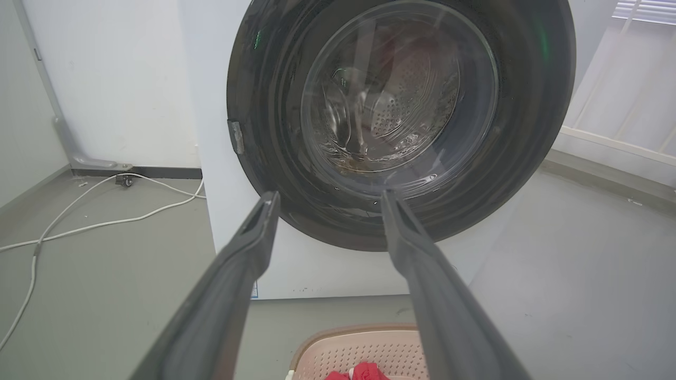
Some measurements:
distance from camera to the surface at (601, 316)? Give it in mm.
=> 662mm
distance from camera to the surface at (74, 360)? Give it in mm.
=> 487mm
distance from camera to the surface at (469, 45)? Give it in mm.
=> 358mm
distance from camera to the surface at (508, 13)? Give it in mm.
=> 316mm
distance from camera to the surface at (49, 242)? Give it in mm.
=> 744mm
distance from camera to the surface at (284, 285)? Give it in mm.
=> 600mm
